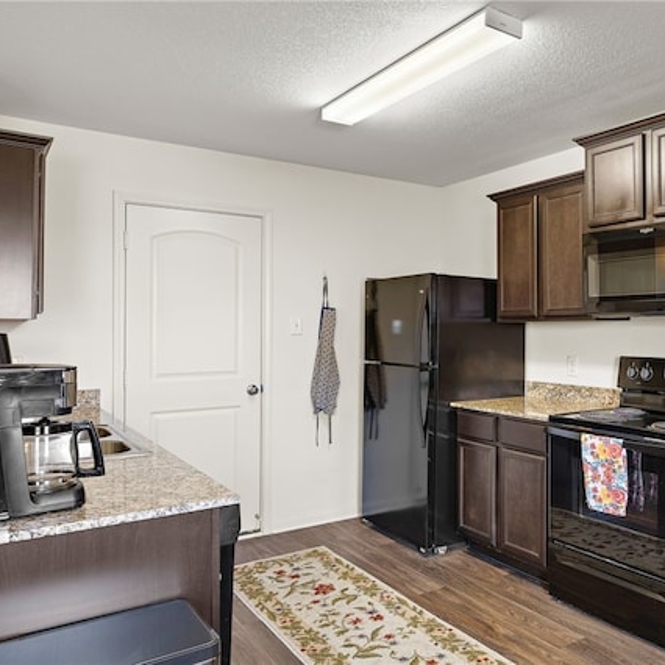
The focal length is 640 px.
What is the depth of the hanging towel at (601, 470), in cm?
285.7
